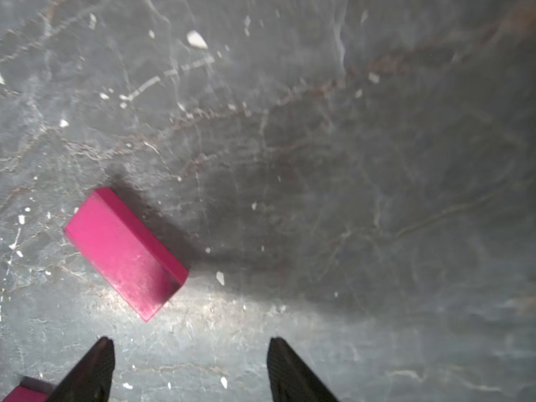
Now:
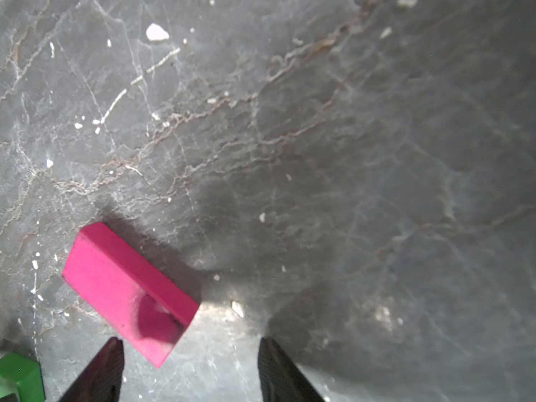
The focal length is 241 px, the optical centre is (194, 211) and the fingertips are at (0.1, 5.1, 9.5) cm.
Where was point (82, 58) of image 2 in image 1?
[122, 38]
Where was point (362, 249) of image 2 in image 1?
[320, 239]
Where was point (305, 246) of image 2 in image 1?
[281, 233]
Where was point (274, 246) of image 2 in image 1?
[259, 230]
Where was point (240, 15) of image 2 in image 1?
[266, 49]
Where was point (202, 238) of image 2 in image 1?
[202, 216]
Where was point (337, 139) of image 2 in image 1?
[317, 157]
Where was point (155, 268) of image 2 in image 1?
[154, 237]
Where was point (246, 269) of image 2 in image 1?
[234, 246]
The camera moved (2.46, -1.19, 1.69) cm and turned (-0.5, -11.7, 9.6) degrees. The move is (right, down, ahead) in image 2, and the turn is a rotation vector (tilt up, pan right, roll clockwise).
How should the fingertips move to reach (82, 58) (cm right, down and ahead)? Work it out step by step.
Same point in image 1: (122, 38)
Lens distortion: small
Corrected for the turn = (122, 38) rotated by (0.5, 11.7, -9.6) degrees = (146, 53)
Shift in x = 146 − 82 = 64 px
Pixels from centre = 146 − 194 = -48 px
Depth = (focal length × move right − pixels from centre × move ahead) ÷ shift = (241 × 2.46 − (-48) × 1.69) ÷ 64 = (592.86 − (-81.12)) ÷ 64 = 673.98 ÷ 64 = 10.5 cm
Right of the camera ≈ -4.9 cm
Down from the camera ≈ -6.2 cm
Offset = (right, down, depth) − fingertips = (-4.9, -6.2, 10.5) − (0.1, 5.1, 9.5) = (-5.0, -11.3, 1.0) cm
Would closing now pinch that exact spot? no
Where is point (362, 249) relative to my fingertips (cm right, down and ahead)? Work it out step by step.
Same point in image 1: (320, 239)
Lens distortion: small
Corrected for the turn = (320, 239) rotated by (0.5, 11.7, -9.6) degrees = (394, 212)
Shift in y = 212 − 249 = -37 px
Pixels from centre = 212 − 211 = 1 px
Depth = (focal length × move down − pixels from centre × move ahead) ÷ shift = (241 × (-1.19) − 1 × 1.69) ÷ (-37) = (-286.79 − 1.69) ÷ (-37) = -288.48 ÷ (-37) = 7.8 cm
Right of the camera = (x − centre x) × depth ÷ focal length = (362 − 194) × 7.8 ÷ 241 = 5.4 cm
Down from the camera = (y − centre y) × depth ÷ focal length = (249 − 211) × 7.8 ÷ 241 = 1.2 cm
Offset = (right, down, depth) − fingertips = (5.4, 1.2, 7.8) − (0.1, 5.1, 9.5) = (5.3, -3.9, -1.7) cm
Would closing now pinch that exact spot? no
